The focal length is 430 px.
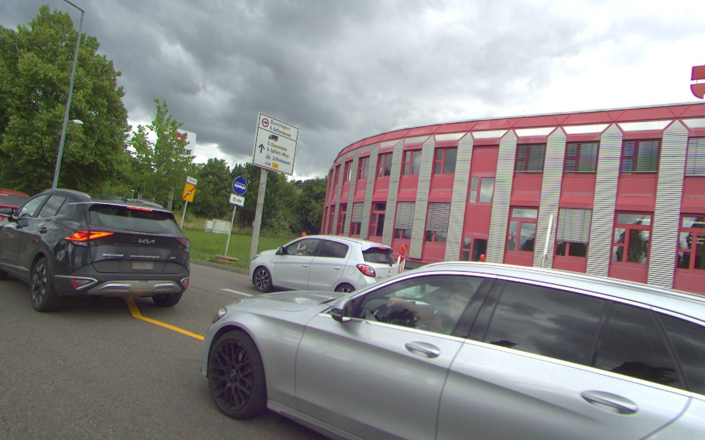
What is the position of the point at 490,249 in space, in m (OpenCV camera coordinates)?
(6.42, 1.32, 19.58)

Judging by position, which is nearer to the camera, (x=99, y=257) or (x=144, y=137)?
(x=99, y=257)

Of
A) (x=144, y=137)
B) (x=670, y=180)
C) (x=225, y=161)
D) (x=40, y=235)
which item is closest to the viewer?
(x=40, y=235)

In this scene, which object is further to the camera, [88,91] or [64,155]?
[88,91]

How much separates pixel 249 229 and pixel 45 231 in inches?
2128

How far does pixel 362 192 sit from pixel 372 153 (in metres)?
2.38

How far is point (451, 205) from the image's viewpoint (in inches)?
833

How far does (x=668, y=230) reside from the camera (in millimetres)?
15421

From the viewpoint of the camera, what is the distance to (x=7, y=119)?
971 inches

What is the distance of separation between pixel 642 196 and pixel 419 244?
32.9 feet

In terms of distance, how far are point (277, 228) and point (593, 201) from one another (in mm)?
48836

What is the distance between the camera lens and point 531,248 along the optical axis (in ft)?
72.8

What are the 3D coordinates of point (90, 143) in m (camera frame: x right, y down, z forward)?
(-15.37, -4.31, 26.38)

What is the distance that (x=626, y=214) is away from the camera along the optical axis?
16.9 metres

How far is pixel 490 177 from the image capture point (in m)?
20.2

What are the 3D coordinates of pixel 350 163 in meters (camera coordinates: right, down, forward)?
(-0.11, -3.64, 28.89)

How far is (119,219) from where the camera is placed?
596cm

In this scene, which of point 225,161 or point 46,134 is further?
point 225,161

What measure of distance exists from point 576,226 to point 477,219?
446 cm

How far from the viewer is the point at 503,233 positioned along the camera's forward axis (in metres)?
19.3

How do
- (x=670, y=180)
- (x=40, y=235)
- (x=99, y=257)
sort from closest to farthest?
1. (x=99, y=257)
2. (x=40, y=235)
3. (x=670, y=180)

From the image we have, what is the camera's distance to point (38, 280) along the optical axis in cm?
602

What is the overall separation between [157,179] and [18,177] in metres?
13.3
